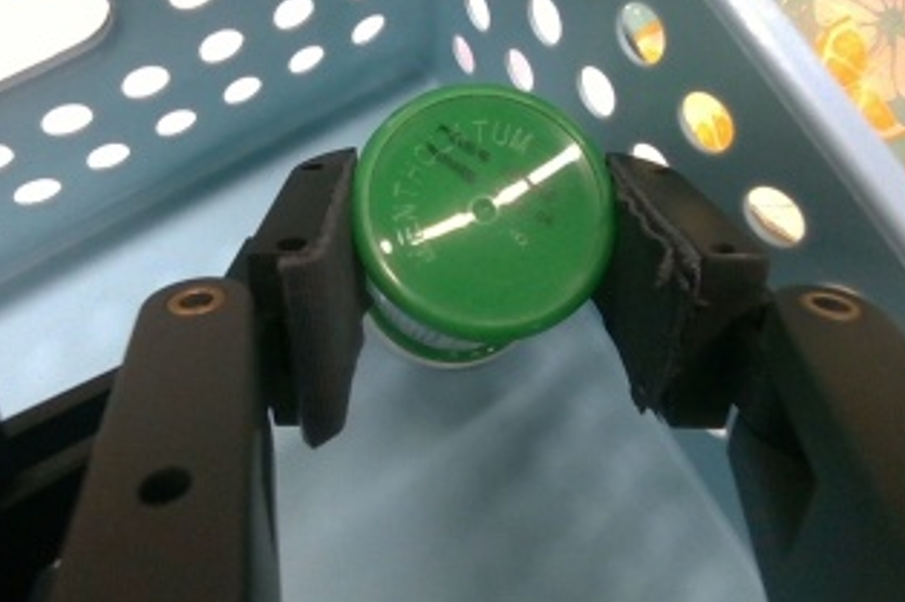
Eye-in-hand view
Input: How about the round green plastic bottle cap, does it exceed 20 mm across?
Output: Yes.
